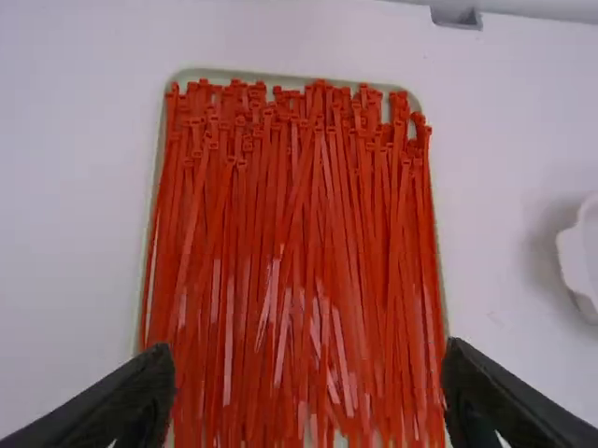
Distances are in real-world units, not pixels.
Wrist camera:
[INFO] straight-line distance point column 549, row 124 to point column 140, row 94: 45 cm
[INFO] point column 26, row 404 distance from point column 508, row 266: 42 cm
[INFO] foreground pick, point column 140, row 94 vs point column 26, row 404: point column 26, row 404
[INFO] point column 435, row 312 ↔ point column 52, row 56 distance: 43 cm
